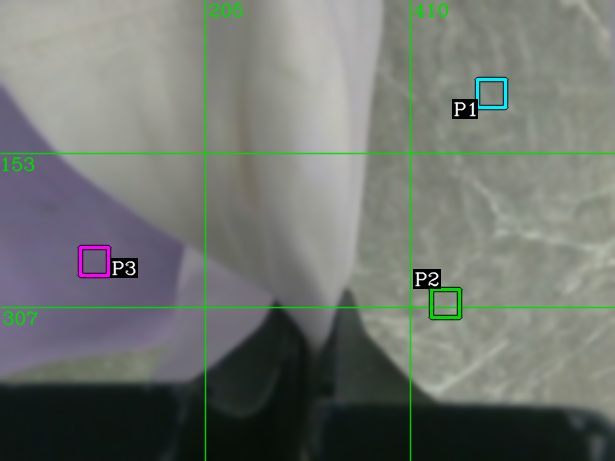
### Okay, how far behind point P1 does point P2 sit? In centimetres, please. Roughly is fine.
7

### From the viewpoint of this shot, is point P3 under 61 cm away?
Yes.

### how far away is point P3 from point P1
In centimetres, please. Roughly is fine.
34

